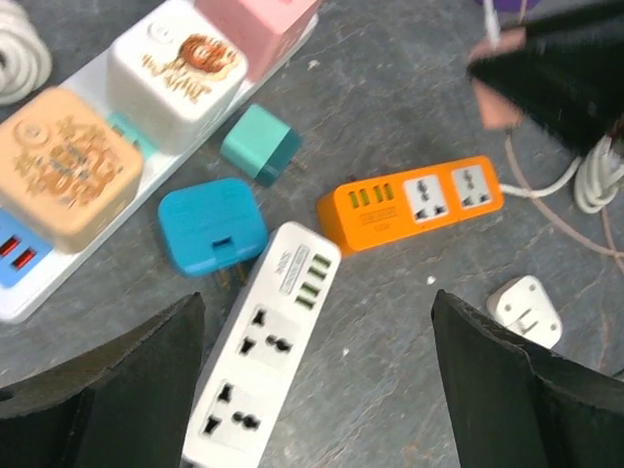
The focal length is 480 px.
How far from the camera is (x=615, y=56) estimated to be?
222mm

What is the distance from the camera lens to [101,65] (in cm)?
30.0

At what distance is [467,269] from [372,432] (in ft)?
0.52

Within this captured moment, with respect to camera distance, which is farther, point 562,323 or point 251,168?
point 562,323

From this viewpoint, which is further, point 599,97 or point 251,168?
point 251,168

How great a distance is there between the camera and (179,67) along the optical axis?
25.5 cm

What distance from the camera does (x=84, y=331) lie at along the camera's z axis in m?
0.29

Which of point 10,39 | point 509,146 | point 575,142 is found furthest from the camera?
point 509,146

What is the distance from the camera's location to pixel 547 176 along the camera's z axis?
0.48 m

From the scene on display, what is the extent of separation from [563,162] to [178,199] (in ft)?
1.30

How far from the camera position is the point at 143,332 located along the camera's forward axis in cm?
10.9

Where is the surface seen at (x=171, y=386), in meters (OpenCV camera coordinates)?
(-0.034, 0.037, 0.115)

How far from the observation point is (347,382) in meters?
0.34

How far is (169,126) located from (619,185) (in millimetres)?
437

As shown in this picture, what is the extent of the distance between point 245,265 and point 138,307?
0.243ft

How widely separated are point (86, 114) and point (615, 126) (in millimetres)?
260

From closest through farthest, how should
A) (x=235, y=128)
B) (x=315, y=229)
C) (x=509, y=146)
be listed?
(x=235, y=128)
(x=315, y=229)
(x=509, y=146)

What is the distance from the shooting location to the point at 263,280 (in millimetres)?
306

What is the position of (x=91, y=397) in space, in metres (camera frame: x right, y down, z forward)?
(-0.035, 0.026, 0.076)

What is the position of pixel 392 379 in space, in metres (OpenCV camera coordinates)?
(0.061, 0.110, 0.357)

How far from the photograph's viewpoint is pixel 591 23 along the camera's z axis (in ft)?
0.80

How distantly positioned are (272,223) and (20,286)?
0.529 ft

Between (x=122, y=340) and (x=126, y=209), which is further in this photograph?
(x=126, y=209)
